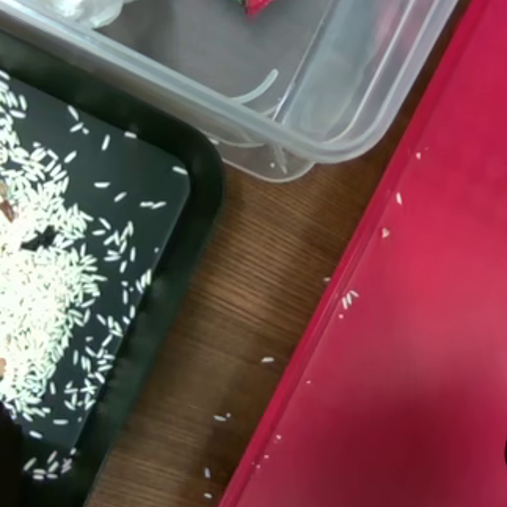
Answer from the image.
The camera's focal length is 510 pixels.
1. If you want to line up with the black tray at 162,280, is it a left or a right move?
left
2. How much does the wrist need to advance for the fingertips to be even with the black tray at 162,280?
0.137 meters
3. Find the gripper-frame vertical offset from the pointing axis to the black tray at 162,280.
0.046 meters down
